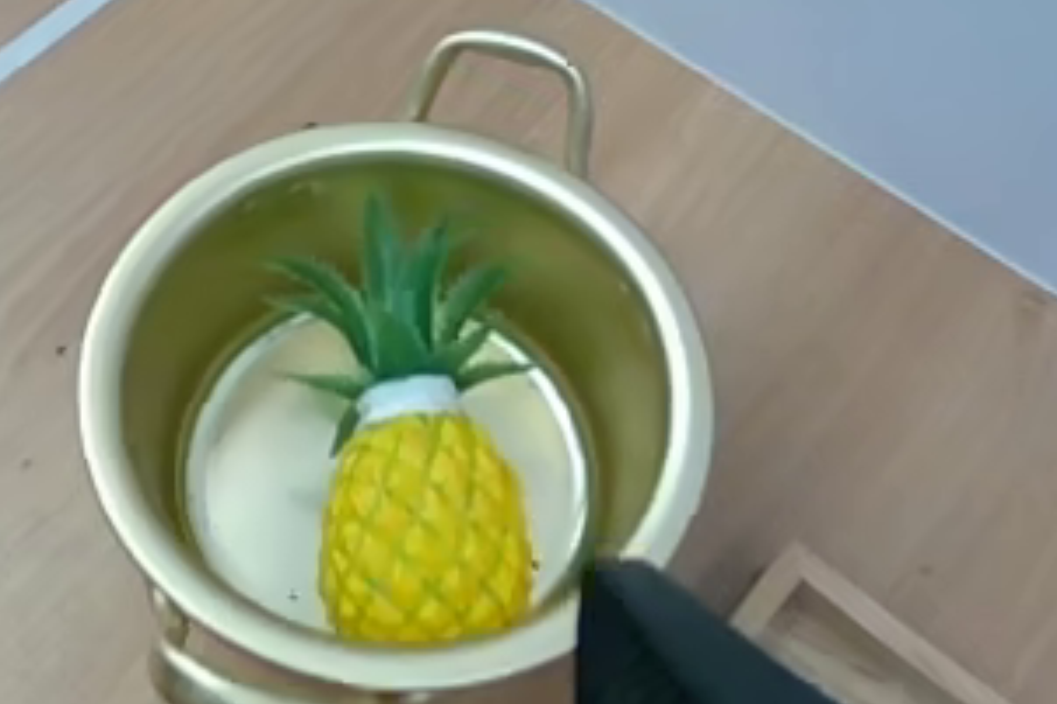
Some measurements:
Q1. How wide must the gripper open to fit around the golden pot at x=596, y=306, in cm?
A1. 16.2 centimeters.

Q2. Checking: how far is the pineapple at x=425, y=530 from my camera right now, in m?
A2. 0.336 meters.

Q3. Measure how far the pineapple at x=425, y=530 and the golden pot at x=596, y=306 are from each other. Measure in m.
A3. 0.092 meters.

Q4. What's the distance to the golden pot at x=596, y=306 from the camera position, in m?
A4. 0.390 meters.

